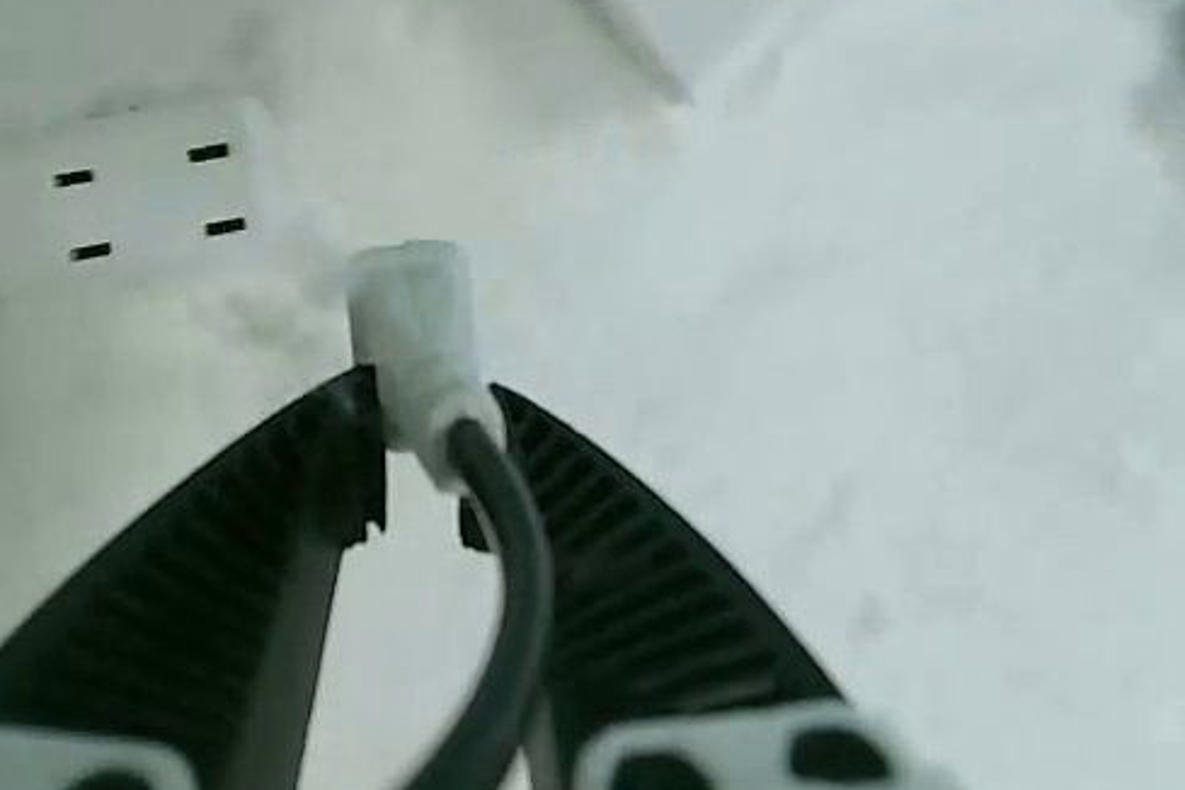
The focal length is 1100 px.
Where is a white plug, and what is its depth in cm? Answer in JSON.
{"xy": [410, 323], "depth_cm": 13.6}
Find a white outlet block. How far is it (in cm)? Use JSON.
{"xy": [119, 195], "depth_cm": 19.5}
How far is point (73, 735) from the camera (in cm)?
7.9
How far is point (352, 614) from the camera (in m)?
0.200
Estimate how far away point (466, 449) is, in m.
0.118
